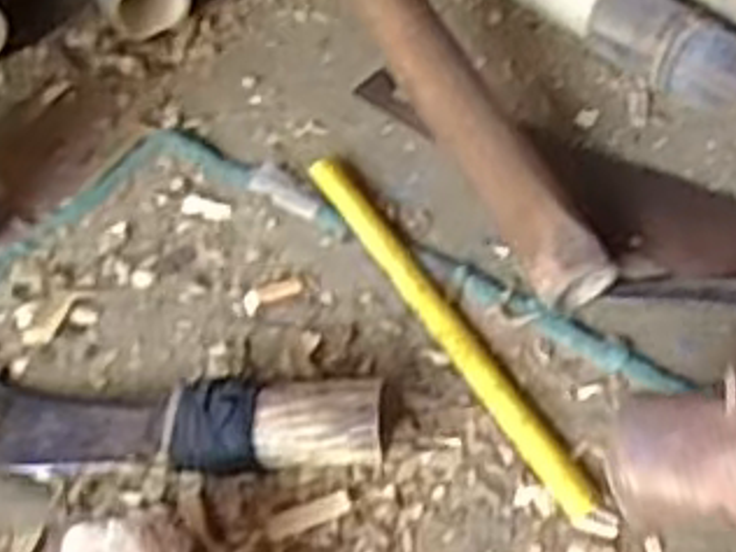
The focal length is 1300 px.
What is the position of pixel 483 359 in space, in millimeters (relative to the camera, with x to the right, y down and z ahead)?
(64, 46, 713)

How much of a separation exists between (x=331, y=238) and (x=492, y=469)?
0.612ft

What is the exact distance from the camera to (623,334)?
2.400 ft

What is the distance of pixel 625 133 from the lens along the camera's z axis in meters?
0.844

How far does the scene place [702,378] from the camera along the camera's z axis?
0.713 metres

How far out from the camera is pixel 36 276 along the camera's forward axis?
0.764 meters

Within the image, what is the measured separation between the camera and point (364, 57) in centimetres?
89.7

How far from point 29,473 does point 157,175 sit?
0.225 meters

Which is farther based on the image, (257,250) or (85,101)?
(85,101)

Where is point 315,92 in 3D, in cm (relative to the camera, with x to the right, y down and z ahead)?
(-3.5, -12.5, 87.8)

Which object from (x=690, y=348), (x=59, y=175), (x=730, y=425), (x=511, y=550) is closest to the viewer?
(x=730, y=425)

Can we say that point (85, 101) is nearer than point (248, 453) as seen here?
No

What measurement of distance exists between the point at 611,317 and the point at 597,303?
11 mm

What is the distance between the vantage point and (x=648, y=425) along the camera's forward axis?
1.943 ft

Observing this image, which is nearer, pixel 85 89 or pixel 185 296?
pixel 185 296

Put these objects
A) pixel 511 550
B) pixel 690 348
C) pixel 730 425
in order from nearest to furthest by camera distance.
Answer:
pixel 730 425 → pixel 511 550 → pixel 690 348

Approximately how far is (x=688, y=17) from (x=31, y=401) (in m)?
0.464

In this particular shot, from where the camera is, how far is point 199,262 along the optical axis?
0.779 meters

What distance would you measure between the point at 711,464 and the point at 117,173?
1.424 ft

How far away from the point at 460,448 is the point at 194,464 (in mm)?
137

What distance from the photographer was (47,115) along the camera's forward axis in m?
0.875

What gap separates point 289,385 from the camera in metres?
0.676

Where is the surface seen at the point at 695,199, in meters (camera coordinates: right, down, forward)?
(0.205, -0.048, 0.803)
